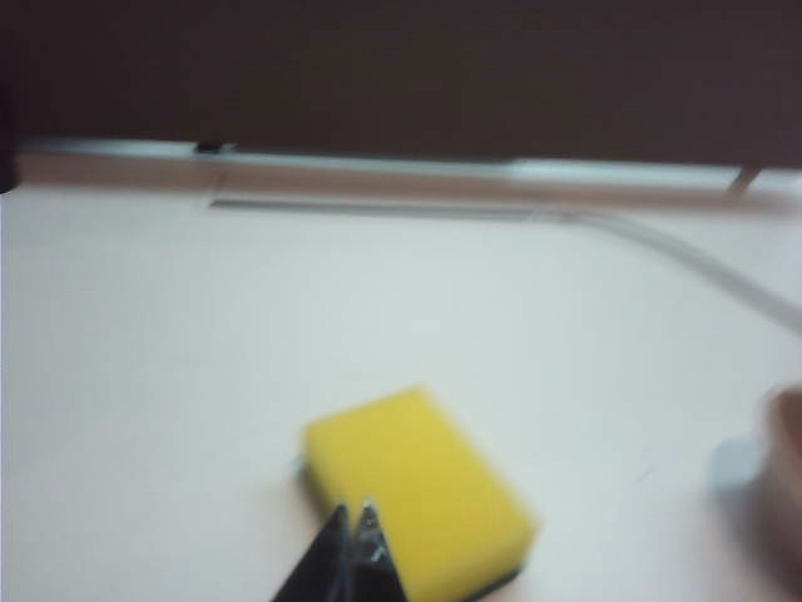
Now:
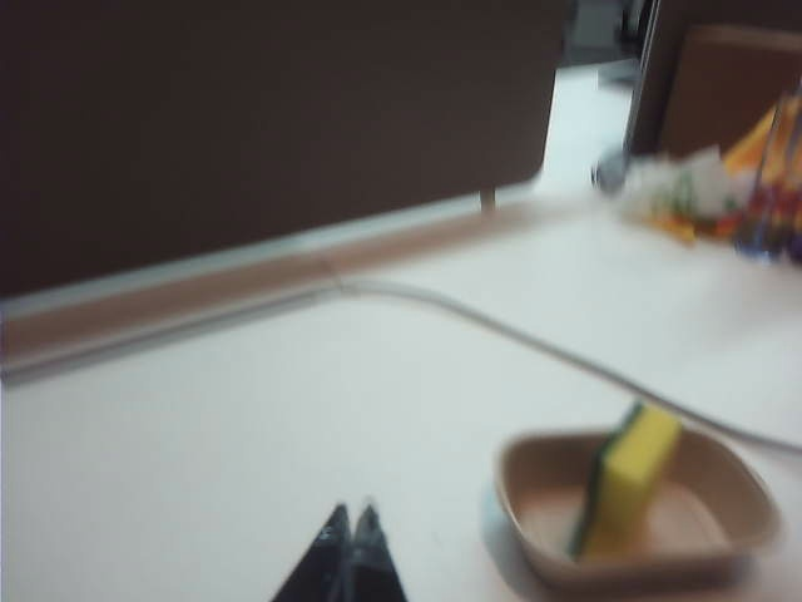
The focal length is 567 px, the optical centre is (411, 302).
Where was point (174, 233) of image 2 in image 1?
[402, 119]
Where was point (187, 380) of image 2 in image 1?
[384, 247]
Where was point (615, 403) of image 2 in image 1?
out of view
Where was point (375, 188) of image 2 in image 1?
[619, 125]
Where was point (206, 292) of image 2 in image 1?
[414, 186]
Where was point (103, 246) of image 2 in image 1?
[334, 112]
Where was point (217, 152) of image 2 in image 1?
[470, 37]
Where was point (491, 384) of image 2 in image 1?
[740, 343]
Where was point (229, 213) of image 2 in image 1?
[460, 111]
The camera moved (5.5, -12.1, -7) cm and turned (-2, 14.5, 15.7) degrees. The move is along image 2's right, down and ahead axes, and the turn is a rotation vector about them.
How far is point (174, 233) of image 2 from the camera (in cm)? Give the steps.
Match in image 1: (402, 119)
Lens distortion: small
Without the rotation = (402, 119) rotated by (2, -14.5, -15.7) degrees = (199, 118)
Parallax in y = 118 − 233 = -115 px
Pixels from centre = 118 − 302 = -184 px
Depth = (focal length × move down − pixels from centre × move ahead) ÷ parallax = (567 × (-12.1) − (-184) × (-7)) ÷ (-115) = (-6860.7 − 1288) ÷ (-115) = -8148.7 ÷ (-115) = 70.9 cm
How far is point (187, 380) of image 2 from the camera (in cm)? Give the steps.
Match in image 1: (384, 247)
Lens distortion: small
Without the rotation = (384, 247) rotated by (2, -14.5, -15.7) degrees = (219, 254)
Parallax in y = 254 − 380 = -126 px
Pixels from centre = 254 − 302 = -48 px
Depth = (focal length × move down − pixels from centre × move ahead) ÷ parallax = (567 × (-12.1) − (-48) × (-7)) ÷ (-126) = (-6860.7 − 336) ÷ (-126) = -7196.7 ÷ (-126) = 57.1 cm
